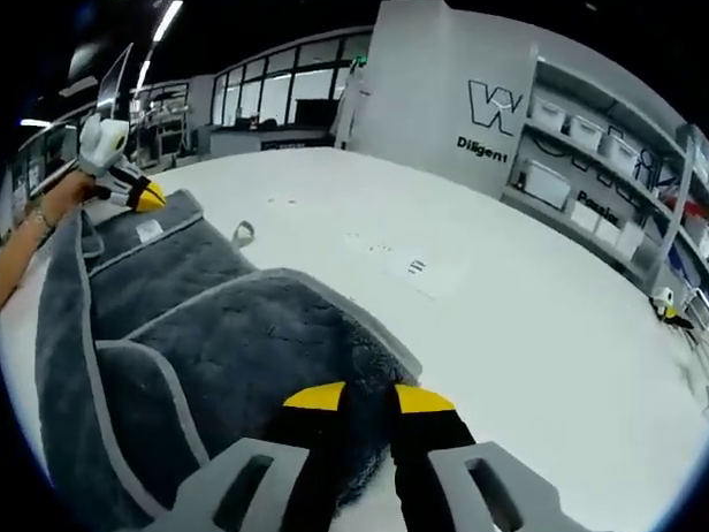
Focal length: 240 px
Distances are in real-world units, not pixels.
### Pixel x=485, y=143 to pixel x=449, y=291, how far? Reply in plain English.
92.6 inches

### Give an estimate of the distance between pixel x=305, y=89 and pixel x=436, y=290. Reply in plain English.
About 172.1 inches, straight-line.

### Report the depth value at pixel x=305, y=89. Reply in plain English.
About 128.1 inches from the camera.

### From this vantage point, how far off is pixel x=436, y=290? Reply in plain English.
It's 8.2 inches away.

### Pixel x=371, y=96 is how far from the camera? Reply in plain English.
Depth: 85.0 inches.

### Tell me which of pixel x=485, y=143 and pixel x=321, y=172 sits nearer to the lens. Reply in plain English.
Pixel x=321, y=172 is nearer.

